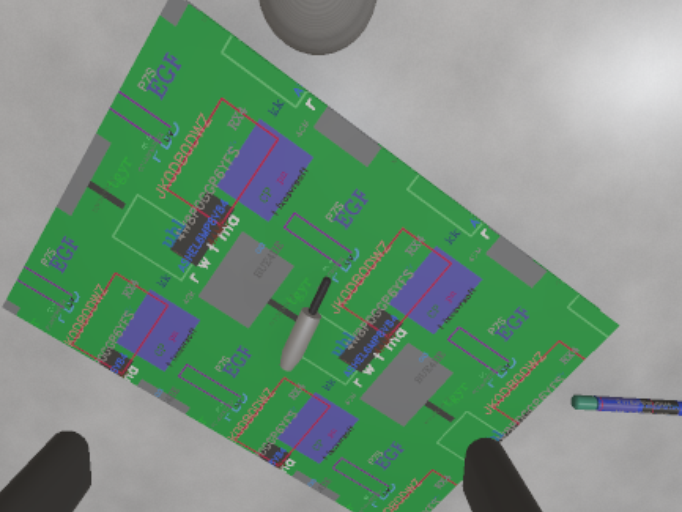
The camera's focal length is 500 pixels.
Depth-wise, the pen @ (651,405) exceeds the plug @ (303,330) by 0.037 m.
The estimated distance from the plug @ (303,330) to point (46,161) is 0.137 m.
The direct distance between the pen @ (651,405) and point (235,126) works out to 0.240 m.
